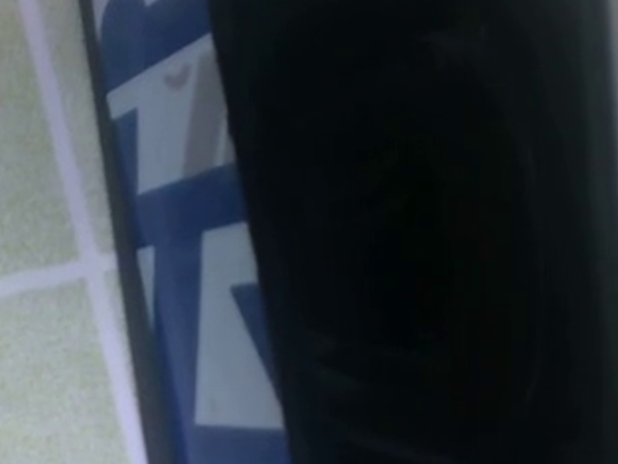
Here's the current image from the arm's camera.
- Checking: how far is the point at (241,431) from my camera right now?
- 140 millimetres
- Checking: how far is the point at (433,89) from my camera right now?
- 151 millimetres
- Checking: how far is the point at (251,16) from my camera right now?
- 138 millimetres
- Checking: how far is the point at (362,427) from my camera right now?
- 136 millimetres
